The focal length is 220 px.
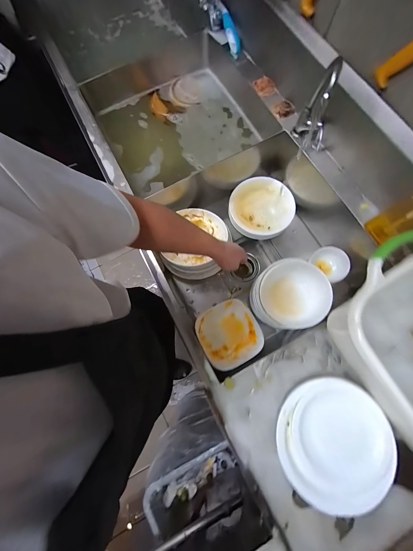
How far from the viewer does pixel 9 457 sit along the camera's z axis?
0.424ft

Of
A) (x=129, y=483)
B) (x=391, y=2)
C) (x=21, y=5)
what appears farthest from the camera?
(x=129, y=483)

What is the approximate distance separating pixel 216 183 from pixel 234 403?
70.9 centimetres

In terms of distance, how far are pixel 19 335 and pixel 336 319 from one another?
1.834 ft

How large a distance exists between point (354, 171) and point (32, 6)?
148.3 centimetres

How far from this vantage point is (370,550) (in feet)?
1.376

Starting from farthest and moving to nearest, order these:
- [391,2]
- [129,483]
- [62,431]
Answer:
1. [129,483]
2. [391,2]
3. [62,431]

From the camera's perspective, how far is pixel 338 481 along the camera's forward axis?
1.326 feet

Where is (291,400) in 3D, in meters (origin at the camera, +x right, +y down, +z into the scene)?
(0.181, 0.265, 0.458)

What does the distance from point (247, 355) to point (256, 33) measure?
103.3 cm

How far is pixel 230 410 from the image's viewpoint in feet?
1.624

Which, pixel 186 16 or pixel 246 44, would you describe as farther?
pixel 186 16

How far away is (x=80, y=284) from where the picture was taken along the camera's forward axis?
193 mm

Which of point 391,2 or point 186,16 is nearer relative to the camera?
point 391,2

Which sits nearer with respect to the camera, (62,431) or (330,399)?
(62,431)

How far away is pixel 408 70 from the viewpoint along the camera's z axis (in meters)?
0.422

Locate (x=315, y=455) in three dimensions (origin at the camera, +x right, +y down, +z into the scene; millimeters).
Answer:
(212, 351, 420)

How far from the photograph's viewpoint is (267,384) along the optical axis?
507 mm

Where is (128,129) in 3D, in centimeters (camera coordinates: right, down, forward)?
(-30.2, -57.0, 83.8)

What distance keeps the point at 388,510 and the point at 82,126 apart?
1291 mm

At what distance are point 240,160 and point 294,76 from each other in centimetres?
27.9

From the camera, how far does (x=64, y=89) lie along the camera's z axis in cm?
72.3

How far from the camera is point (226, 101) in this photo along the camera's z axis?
33.58 inches
